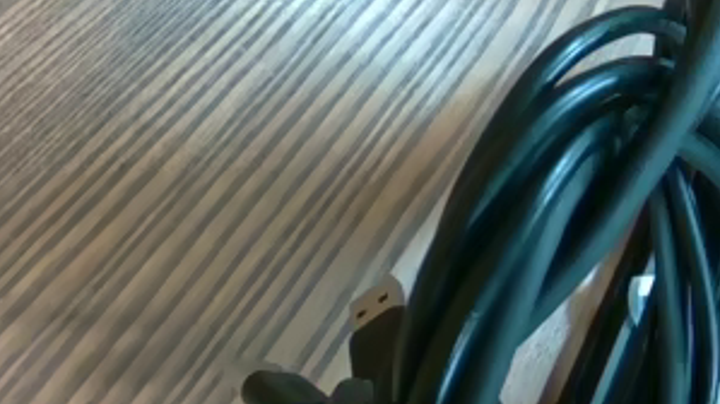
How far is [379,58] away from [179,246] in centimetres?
11.7

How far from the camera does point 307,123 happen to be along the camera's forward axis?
30.7cm

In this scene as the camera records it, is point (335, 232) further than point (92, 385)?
Yes

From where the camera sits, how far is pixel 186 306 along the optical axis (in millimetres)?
272

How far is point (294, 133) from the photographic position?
30.3cm

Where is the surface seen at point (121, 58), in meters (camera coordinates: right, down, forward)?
(-0.081, -0.050, 0.272)

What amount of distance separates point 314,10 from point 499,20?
4.06 inches

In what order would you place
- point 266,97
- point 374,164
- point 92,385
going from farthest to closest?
1. point 374,164
2. point 266,97
3. point 92,385

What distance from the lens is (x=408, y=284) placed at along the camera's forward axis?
1.050ft

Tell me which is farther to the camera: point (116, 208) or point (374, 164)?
point (374, 164)

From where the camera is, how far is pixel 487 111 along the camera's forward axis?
357mm

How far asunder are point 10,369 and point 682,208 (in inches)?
8.10

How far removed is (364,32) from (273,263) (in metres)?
0.11

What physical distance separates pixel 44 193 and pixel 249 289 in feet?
0.25

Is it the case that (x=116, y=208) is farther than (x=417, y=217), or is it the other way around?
(x=417, y=217)

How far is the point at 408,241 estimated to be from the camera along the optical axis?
324mm

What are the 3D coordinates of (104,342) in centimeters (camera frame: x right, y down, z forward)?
(-8.0, 4.4, 25.8)

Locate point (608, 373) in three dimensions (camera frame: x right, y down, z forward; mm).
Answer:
(112, 77, 349)

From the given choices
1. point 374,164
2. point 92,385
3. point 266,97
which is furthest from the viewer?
point 374,164

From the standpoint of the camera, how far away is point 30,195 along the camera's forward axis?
251 mm

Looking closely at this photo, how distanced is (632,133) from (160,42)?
22.3 centimetres

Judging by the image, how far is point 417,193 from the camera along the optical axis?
0.33 m

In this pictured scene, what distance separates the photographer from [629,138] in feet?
0.29
